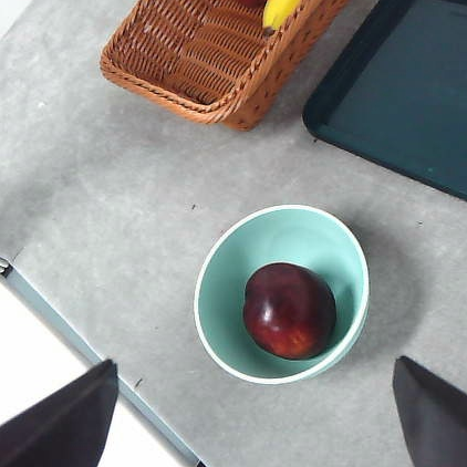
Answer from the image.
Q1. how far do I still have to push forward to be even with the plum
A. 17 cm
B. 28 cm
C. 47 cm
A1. A

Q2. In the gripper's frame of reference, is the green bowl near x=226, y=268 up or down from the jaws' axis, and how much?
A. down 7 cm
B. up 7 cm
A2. A

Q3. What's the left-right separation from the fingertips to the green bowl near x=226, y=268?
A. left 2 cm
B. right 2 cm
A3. A

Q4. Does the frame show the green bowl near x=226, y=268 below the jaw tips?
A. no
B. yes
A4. A

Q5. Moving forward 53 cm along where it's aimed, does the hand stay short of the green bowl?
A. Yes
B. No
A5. B

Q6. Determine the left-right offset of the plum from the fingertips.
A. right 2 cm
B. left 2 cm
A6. A

